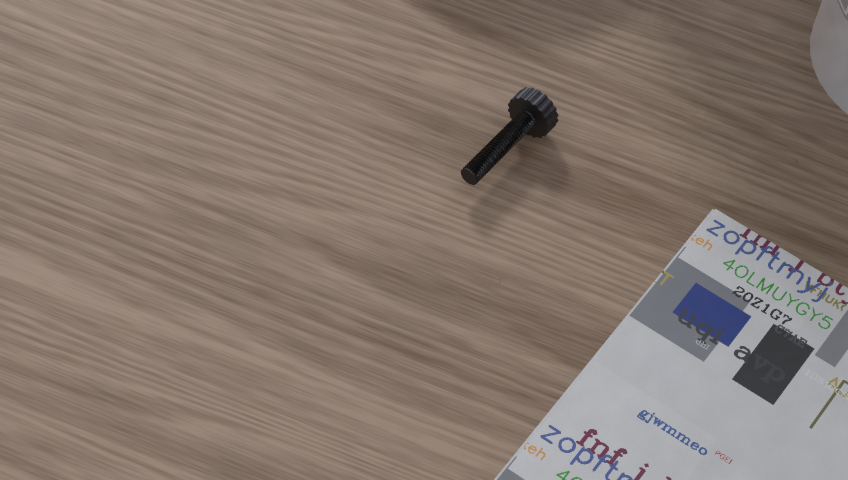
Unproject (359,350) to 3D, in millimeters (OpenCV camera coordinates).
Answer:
(-23, 39, 781)

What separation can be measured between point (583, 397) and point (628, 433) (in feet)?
0.067

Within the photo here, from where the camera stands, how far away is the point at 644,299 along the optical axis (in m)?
0.786

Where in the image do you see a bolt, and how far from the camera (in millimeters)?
(524,121), 832 millimeters

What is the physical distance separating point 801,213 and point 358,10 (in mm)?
193

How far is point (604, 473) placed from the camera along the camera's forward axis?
743 millimetres

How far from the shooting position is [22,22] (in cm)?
85.5

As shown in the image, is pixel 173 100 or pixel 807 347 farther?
pixel 173 100

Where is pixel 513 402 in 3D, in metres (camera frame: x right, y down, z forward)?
(0.032, 0.058, 0.774)

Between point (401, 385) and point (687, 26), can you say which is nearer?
point (401, 385)

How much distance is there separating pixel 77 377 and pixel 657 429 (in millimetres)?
203

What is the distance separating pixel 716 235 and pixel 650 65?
96mm

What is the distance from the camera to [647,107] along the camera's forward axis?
85.9 centimetres

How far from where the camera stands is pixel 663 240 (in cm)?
82.2

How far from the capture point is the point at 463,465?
75.7 cm

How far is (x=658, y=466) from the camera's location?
746mm

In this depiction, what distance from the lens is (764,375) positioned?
77.2 centimetres

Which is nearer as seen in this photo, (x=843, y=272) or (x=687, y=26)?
(x=843, y=272)
